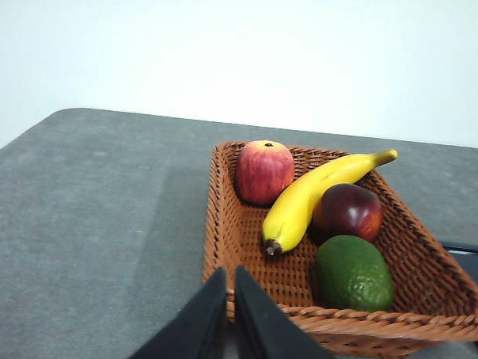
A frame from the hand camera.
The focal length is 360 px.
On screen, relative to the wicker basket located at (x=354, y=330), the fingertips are higher.
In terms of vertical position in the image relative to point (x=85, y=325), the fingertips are further up.
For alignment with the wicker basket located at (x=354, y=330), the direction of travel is right.
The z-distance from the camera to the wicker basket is 8.5in.
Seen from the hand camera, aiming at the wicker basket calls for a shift down.
